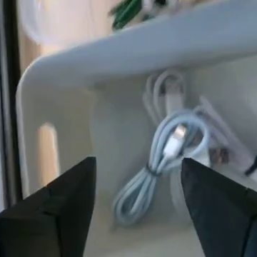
Please report the distance between the lens and the surface at 62,47.
23.8 cm.
Let me know the depth of the surface at 123,75.
18.3 cm.
Let me know how far beyond the surface at 171,19 the surface at 41,166 sits along the viewing direction.
4.7 cm.
Please give distance of the surface at 41,166 from the surface at 250,204.
13.8 cm.
Is the surface at 250,204 out past 11 cm from the camera?
No.
